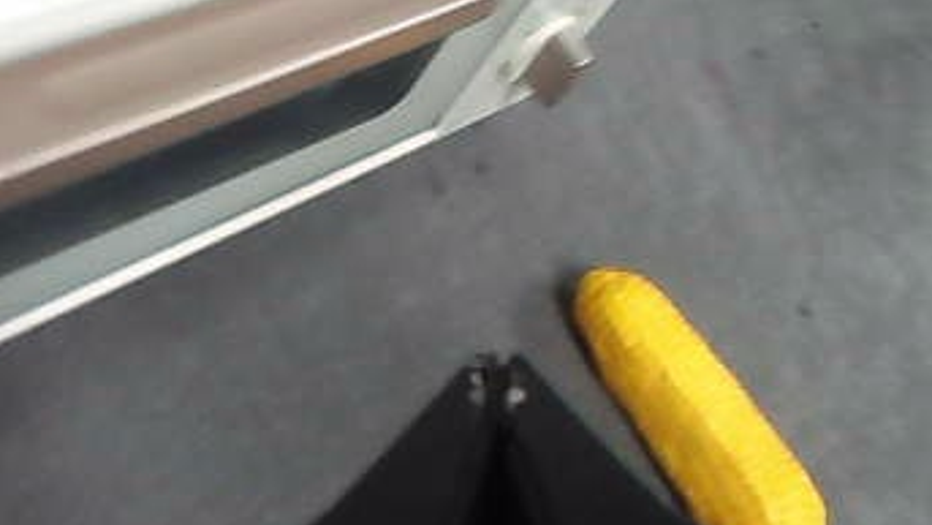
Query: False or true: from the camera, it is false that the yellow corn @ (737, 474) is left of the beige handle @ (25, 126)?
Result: True
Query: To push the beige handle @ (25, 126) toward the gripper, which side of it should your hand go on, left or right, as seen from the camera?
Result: Left
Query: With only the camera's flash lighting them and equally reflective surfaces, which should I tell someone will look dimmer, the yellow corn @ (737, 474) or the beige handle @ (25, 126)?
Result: The yellow corn
